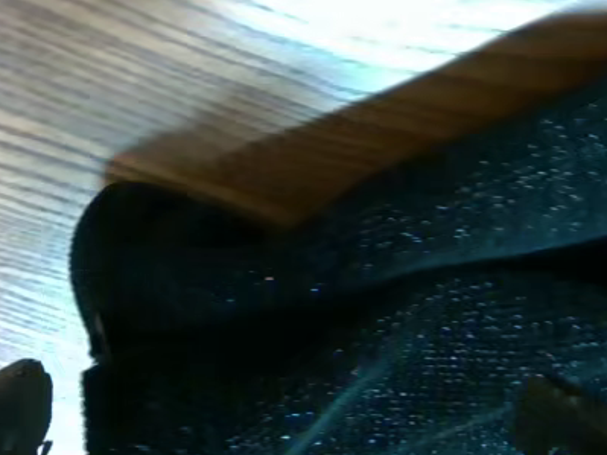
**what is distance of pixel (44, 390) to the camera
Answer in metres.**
Depth: 0.096 metres.

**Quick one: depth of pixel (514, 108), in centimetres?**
Approximately 19.4 centimetres.

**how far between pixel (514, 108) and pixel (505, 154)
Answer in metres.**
approx 0.022 metres

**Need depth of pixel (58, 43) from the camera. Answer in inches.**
It's roughly 6.6 inches from the lens.

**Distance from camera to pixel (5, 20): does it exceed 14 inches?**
no

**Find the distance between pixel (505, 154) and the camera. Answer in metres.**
0.185 metres or so.

